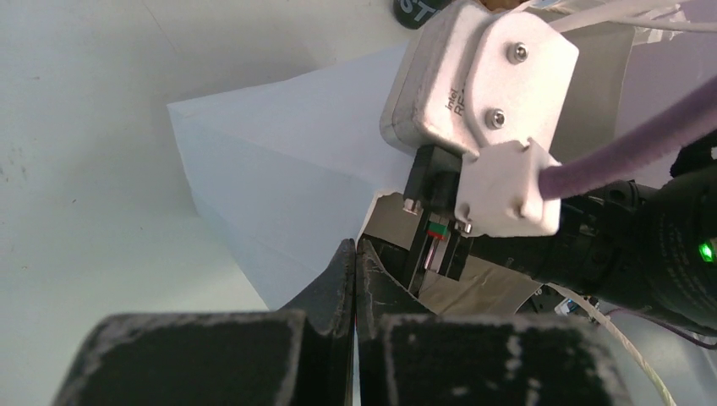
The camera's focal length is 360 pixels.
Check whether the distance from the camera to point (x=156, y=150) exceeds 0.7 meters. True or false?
False
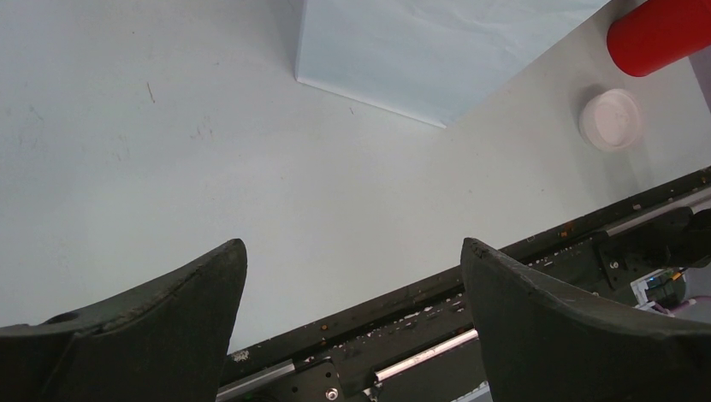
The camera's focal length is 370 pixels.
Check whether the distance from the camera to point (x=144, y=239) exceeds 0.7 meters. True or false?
False
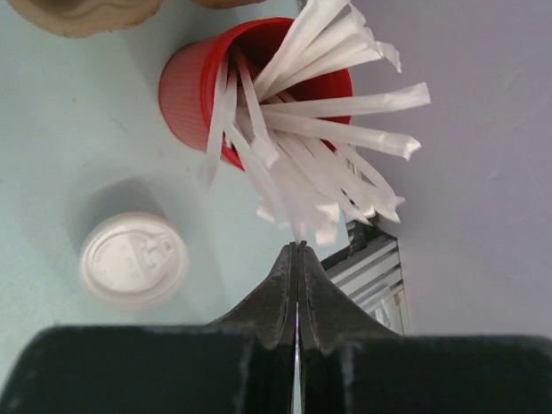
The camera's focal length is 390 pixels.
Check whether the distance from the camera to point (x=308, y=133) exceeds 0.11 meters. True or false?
True
